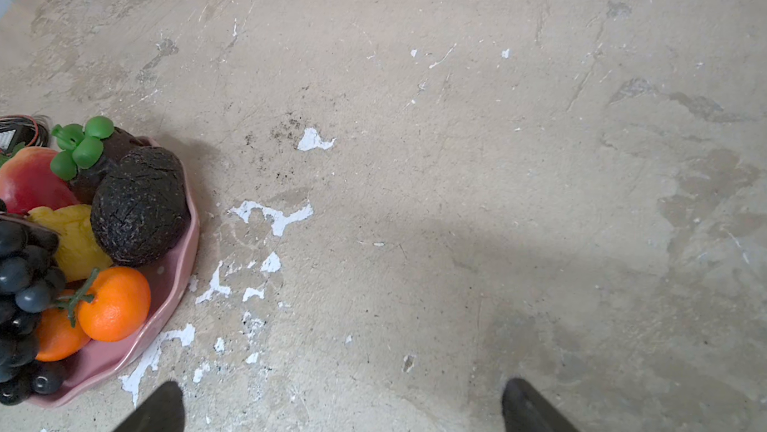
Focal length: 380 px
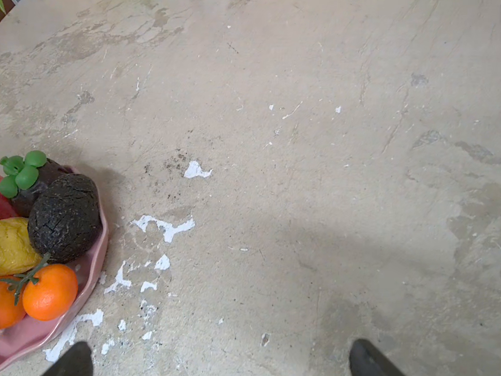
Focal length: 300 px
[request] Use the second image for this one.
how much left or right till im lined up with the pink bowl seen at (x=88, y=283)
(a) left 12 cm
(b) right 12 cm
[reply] a
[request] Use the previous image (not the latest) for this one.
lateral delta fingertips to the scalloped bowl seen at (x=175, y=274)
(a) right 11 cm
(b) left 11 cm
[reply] b
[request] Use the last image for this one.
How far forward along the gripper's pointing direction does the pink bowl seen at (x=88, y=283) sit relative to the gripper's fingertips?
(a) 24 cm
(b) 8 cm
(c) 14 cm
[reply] c
